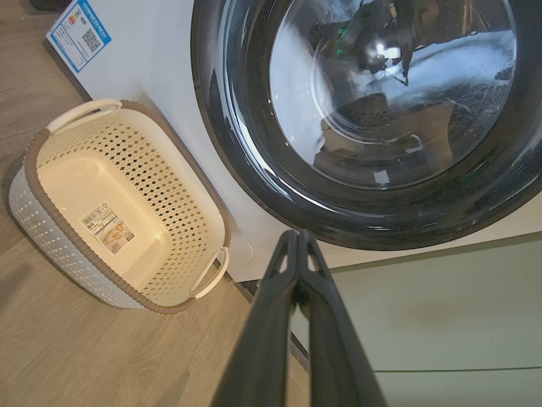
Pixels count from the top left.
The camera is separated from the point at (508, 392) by 0.602 m.
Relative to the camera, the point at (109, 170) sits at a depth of 0.517 m.
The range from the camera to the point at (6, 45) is 0.440 m.
